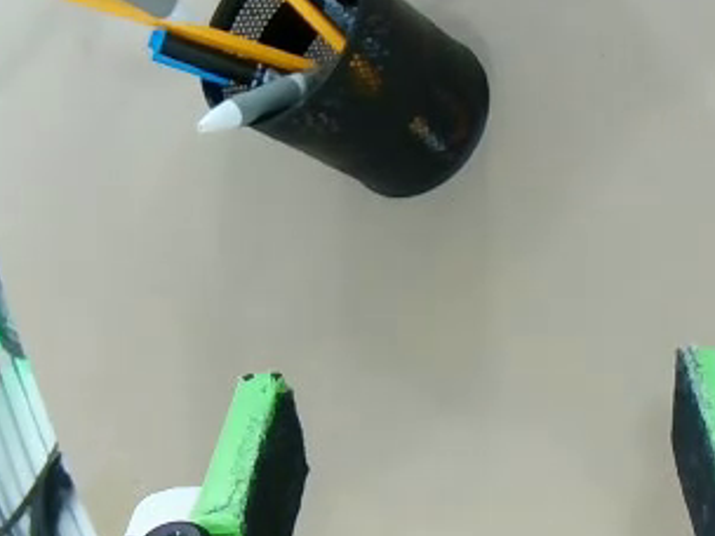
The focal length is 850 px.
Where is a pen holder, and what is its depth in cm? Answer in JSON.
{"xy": [391, 114], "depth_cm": 33.0}
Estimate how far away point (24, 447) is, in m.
0.692
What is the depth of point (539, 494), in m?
0.318
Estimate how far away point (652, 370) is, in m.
0.310
